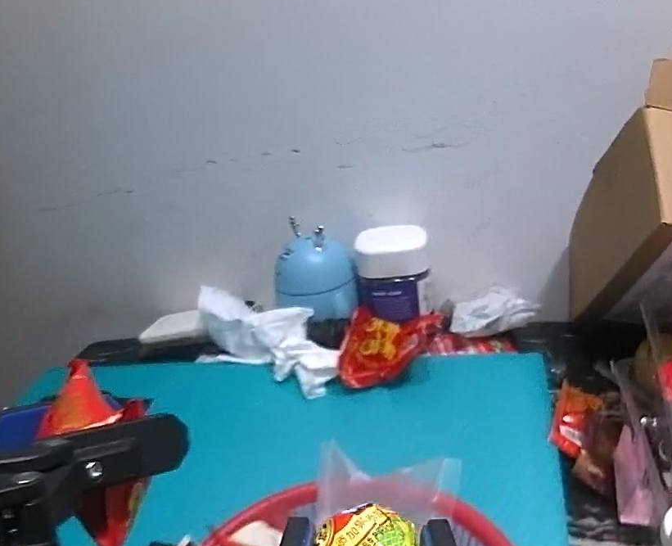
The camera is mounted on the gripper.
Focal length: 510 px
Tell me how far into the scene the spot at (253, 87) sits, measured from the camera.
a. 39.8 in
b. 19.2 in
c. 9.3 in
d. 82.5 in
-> b
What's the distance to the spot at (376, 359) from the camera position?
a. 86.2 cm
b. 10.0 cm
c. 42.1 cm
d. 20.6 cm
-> c
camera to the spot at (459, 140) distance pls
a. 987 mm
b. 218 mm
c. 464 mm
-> c
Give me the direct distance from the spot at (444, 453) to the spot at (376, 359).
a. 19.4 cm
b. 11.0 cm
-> b
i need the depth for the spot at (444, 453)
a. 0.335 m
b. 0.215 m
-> a
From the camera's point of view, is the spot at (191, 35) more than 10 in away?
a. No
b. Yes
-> b
